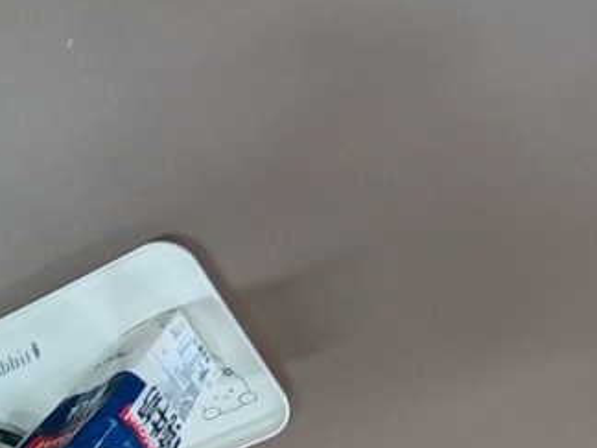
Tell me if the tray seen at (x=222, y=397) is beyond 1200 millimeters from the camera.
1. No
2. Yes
1.

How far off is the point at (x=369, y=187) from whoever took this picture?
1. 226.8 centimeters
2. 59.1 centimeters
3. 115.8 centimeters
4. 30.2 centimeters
2.

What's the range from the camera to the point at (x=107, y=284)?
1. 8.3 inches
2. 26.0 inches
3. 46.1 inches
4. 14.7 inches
2.

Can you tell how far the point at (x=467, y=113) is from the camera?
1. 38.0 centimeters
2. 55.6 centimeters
2.

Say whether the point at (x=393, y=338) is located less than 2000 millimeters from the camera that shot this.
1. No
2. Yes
2.

